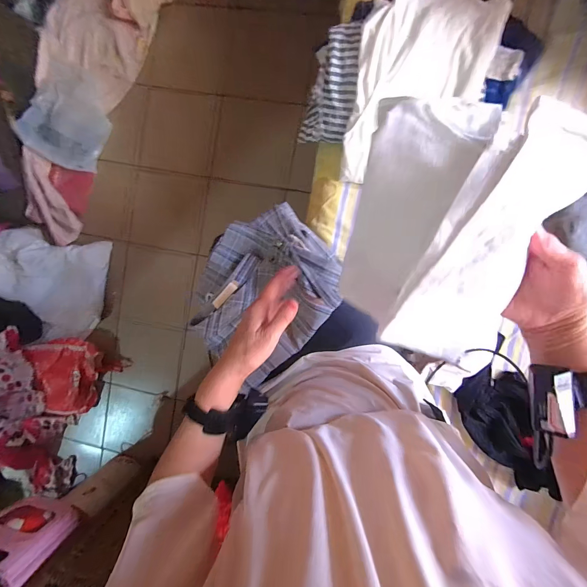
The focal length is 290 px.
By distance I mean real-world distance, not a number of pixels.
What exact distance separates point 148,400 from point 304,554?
1242mm

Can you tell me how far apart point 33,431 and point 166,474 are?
49.25 inches

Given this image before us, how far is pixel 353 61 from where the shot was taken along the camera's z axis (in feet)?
1.69

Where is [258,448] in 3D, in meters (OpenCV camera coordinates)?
(-0.044, 0.197, 0.368)

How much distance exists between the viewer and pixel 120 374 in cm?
119.6

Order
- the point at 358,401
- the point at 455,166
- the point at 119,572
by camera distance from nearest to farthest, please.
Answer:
the point at 455,166 < the point at 119,572 < the point at 358,401

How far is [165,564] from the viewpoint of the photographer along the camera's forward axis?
28.3cm

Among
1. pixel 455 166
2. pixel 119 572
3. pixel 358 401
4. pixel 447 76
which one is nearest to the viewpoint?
pixel 455 166

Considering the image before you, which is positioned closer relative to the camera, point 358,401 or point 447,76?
point 358,401

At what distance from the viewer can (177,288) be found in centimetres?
124.9

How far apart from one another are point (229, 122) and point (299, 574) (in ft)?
3.75

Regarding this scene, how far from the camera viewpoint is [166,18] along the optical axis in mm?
1037

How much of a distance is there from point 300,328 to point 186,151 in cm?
98.8

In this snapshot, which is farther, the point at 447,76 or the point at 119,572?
the point at 447,76

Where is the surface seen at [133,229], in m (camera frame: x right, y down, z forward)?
(-0.630, -0.251, 1.142)

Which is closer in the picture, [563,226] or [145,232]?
[563,226]

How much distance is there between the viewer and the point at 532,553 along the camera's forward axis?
0.23m

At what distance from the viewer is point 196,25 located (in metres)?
1.07

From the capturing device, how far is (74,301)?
119.2 centimetres

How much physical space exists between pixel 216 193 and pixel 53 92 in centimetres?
79.3

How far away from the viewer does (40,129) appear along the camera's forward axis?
109.1cm

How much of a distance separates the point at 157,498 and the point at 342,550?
0.780ft

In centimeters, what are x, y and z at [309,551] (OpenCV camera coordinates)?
(1.1, 19.5, 21.9)
